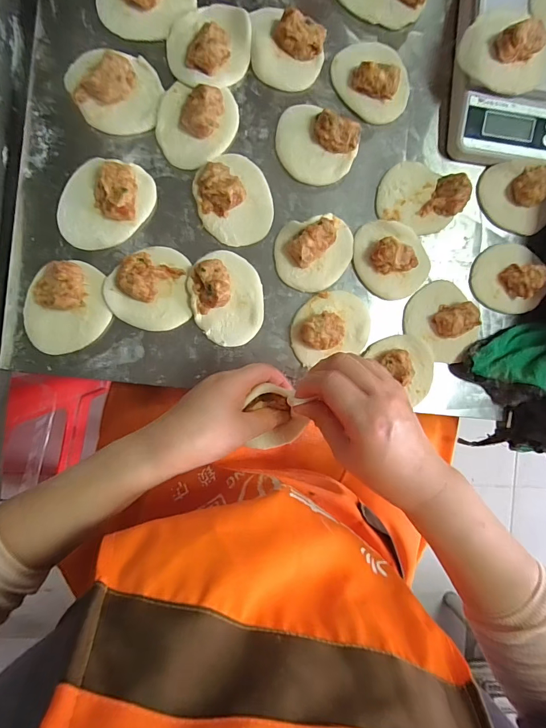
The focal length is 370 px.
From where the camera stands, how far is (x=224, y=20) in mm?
397

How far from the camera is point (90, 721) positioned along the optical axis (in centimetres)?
15.4

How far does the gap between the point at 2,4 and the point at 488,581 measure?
67.2 cm

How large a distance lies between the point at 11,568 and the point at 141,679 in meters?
0.139

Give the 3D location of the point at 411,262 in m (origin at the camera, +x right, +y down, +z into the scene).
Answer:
(0.157, -0.115, 0.423)

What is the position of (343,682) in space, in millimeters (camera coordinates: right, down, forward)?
(37, 168, 197)

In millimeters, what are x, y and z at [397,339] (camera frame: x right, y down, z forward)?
(146, -29, 439)

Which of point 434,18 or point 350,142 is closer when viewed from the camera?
point 350,142

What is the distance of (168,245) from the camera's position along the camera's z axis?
1.333 feet

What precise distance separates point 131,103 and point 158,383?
292mm

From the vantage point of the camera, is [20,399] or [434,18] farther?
[20,399]

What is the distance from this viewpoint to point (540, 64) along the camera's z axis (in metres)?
0.411

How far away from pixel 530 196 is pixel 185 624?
0.537 metres

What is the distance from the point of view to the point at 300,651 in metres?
0.205

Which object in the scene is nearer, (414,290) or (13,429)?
(414,290)

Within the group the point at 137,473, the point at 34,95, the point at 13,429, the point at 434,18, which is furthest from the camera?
the point at 13,429

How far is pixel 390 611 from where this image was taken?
267mm

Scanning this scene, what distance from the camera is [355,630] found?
0.758 ft

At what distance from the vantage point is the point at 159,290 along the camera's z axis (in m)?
0.395

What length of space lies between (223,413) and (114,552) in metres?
0.120

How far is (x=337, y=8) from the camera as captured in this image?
0.425 metres

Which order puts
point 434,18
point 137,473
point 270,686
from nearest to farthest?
point 270,686 < point 137,473 < point 434,18

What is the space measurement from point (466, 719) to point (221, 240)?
1.394 feet
